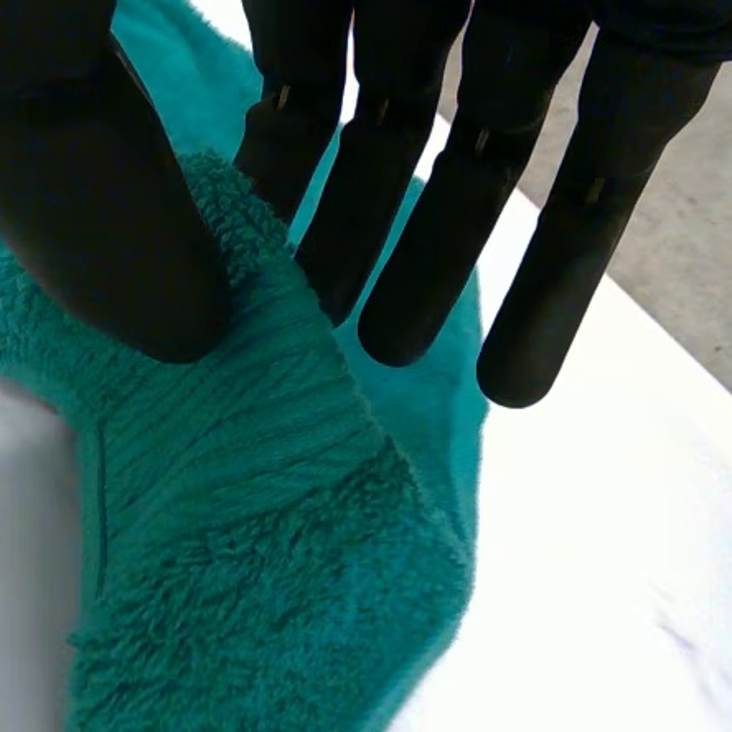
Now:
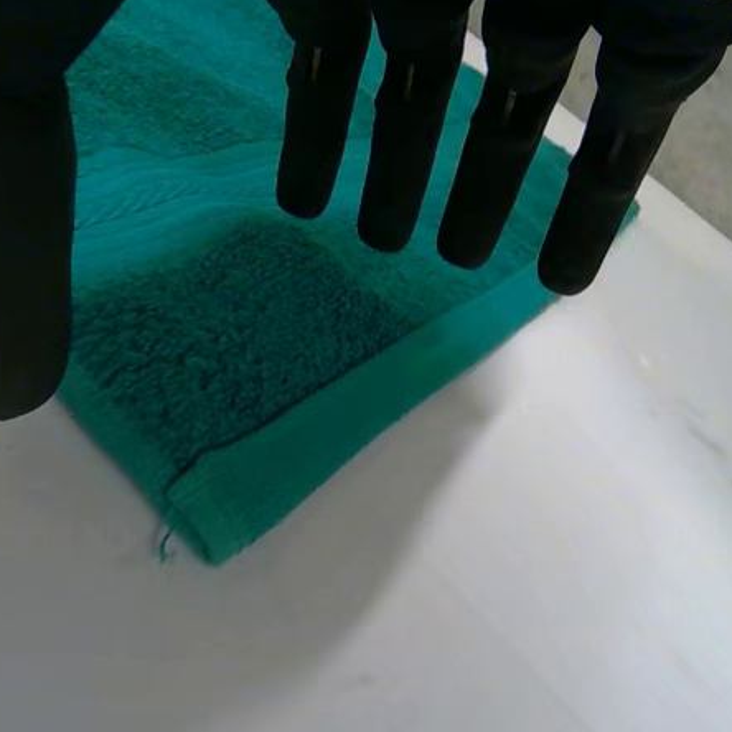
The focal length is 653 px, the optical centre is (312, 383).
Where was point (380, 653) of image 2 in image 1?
out of view
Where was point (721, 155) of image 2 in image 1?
[690, 277]
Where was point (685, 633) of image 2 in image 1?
out of view
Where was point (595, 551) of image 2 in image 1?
out of view
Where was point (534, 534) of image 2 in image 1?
out of view
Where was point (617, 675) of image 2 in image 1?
out of view
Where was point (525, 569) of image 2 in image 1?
out of view
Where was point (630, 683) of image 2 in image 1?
out of view
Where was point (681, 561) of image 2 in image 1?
out of view
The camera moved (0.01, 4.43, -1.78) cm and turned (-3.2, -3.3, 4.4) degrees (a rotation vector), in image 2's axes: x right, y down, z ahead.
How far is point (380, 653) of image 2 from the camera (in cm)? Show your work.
In image 1: out of view, so can't triangulate
Depth by eye ≈ 12.3 cm
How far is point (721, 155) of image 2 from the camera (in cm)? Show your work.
In image 1: (690, 277)
Lens distortion: small
Corrected for the turn = (690, 277) rotated by (3.2, 3.3, -4.4) degrees = (736, 203)
Shift in y = 203 - 155 = 48 px
Pixels from centre = 203 - 383 = -180 px
Depth = (focal length × move down - pixels from centre × move ahead) / shift = (653 × 4.43 - (-180) × (-1.78)) / 48 = (2892.79 - 320.4) / 48 = 2572.39 / 48 = 53.6 cm
